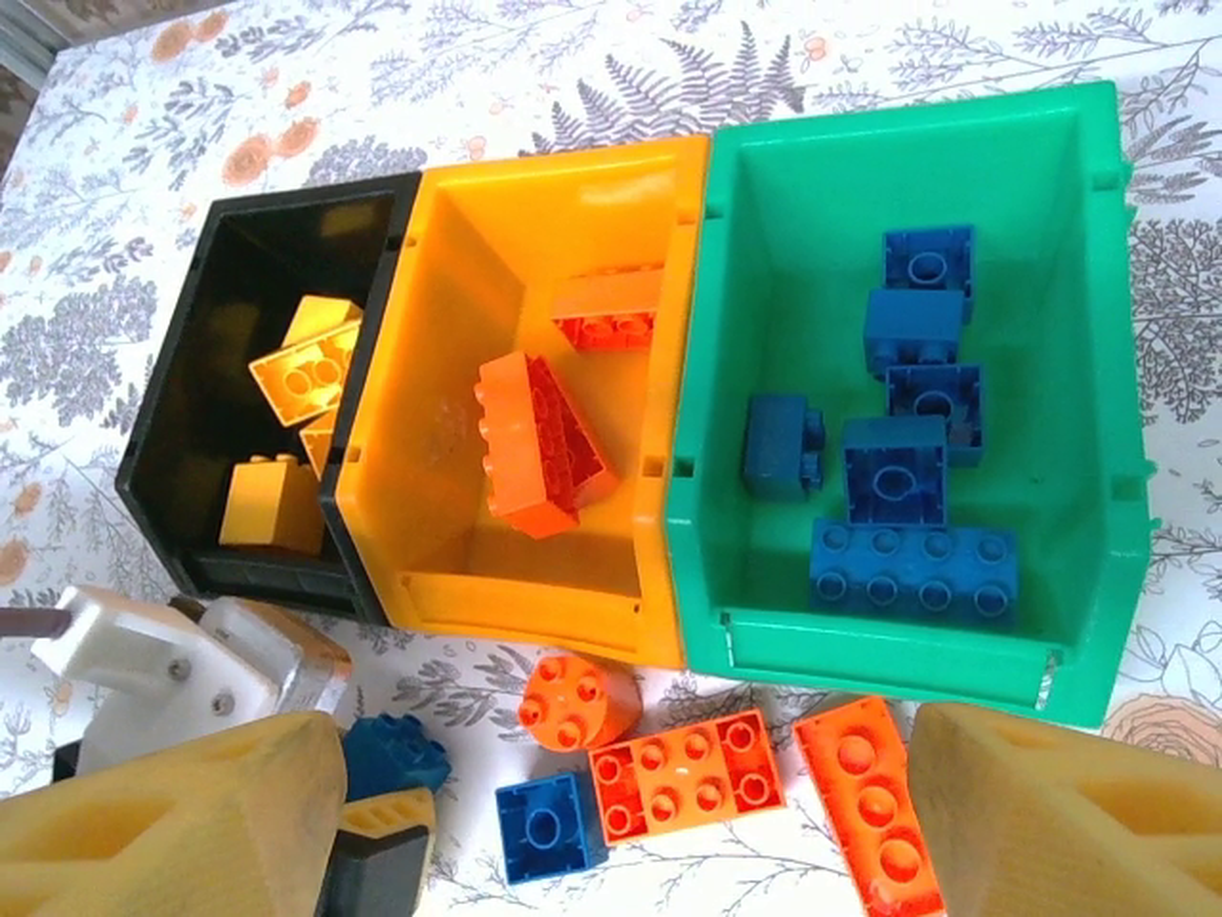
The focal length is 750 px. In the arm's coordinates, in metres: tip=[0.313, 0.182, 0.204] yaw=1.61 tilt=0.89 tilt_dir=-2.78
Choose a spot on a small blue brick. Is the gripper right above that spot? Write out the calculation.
Small blue brick: pixel (550, 830)
Spot straight below the gripper: (815, 752)
Offset right in the picture ≈ -0.094 m
Offset up in the picture ≈ -0.024 m
Picture right, in the arm's axes = (cos(yaw), sin(yaw)) = (cos(1.61), sin(1.61)) = (-0.039, 0.999)
Picture up, in the arm's axes = (-sin(yaw), cos(yaw)) = (-0.999, -0.039)
Move = offset right × picture right + offset up × picture up = -0.094 × (-0.039, 0.999) + (-0.024) × (-0.999, -0.039) = (0.028, -0.093) m
New position = tip + move = (0.313, 0.182) + (0.028, -0.093) = (0.341, 0.089) m
Length of the move = √(0.028² + (-0.093)²) = 0.097 m
Lined up (within 0.02 m)? 0.097 ≥ 0.02, so no
